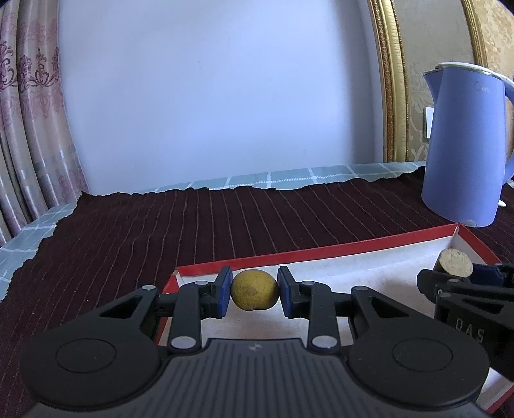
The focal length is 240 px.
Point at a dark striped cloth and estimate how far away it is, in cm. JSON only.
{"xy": [161, 231], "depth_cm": 35.0}
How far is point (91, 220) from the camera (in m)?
0.429
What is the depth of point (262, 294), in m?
0.127
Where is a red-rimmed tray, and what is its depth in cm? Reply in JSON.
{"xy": [353, 248], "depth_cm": 21.0}
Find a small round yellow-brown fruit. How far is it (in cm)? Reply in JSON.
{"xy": [254, 290], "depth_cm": 12.7}
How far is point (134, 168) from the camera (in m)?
0.849
